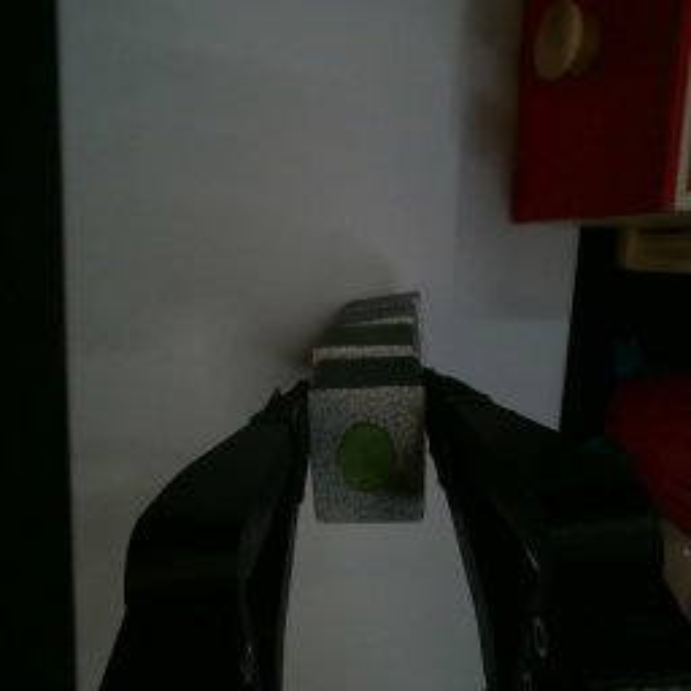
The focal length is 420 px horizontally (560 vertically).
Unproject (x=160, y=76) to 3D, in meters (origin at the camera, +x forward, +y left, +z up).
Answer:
(0.185, 0.083, 0.089)

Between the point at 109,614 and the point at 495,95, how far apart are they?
28.1 centimetres

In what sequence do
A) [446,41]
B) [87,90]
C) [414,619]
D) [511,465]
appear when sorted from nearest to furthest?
[511,465] < [87,90] < [446,41] < [414,619]

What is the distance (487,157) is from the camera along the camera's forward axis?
0.761 feet

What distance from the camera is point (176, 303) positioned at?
194mm

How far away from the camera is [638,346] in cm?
28.6

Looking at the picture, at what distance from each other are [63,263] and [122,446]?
0.066 metres

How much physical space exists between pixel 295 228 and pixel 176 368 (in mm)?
76

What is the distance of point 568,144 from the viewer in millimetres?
202

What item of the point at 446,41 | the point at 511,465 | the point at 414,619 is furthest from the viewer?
the point at 414,619

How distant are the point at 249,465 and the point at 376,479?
0.174ft

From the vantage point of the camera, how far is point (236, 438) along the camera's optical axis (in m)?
0.101

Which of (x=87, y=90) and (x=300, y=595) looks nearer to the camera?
(x=87, y=90)

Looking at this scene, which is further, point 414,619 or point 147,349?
point 414,619

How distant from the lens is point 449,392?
123mm

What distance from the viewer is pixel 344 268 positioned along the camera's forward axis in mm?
216

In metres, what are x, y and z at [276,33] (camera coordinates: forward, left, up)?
(0.194, 0.033, 0.109)

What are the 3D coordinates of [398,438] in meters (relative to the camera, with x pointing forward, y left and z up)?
(0.129, -0.015, -0.021)

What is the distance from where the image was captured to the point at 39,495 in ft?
0.616

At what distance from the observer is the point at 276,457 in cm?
9.4

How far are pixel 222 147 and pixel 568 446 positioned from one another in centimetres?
16.9
